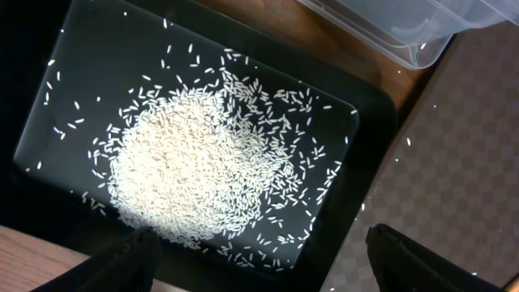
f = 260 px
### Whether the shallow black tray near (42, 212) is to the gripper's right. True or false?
False

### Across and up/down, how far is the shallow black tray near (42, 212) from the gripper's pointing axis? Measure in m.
The gripper should go 0.168 metres to the left and 0.061 metres down.

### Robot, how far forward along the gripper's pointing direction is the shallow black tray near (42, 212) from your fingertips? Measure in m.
I'd say 0.086 metres.

